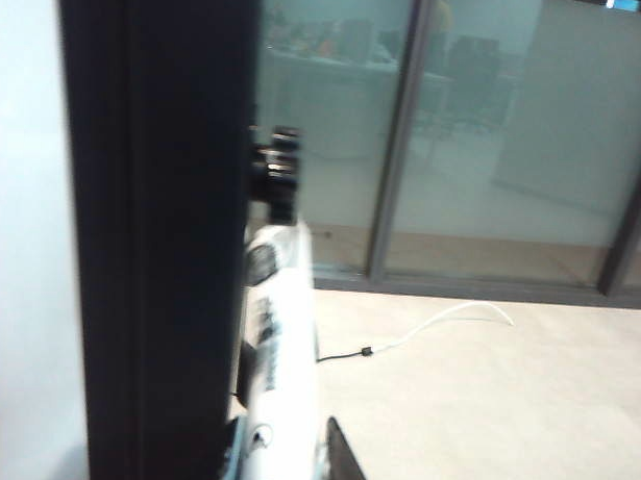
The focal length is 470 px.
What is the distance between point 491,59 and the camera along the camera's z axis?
5.400ft

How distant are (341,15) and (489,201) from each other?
908 mm

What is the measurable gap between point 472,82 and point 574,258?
935 mm

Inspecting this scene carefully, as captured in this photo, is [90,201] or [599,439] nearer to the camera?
[90,201]

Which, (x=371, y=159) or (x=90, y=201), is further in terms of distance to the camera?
(x=371, y=159)

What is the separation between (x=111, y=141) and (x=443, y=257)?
77.85 inches

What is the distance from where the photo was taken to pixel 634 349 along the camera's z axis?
1.839 metres

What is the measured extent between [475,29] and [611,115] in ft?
2.125

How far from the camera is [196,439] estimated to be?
0.110m

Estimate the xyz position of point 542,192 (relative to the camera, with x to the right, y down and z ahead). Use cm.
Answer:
(89.2, -19.3, 189.6)

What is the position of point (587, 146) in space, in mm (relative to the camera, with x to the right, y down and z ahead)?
(1034, -363, 1826)

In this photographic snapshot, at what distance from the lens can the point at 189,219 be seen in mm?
90

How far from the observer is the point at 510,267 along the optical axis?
203.8 cm

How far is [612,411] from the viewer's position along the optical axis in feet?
4.879

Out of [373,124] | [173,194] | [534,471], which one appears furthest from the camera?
[373,124]

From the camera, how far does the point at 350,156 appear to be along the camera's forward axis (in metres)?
1.758

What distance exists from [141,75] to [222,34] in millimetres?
15

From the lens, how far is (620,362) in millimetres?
1744

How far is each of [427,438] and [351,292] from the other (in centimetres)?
76.8

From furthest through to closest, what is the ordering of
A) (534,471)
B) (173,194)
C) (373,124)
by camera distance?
1. (373,124)
2. (534,471)
3. (173,194)

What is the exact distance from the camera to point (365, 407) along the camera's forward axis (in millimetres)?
1355

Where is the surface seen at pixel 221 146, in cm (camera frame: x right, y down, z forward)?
(-1.8, -1.7, 8.5)

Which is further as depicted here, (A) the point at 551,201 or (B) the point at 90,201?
(A) the point at 551,201
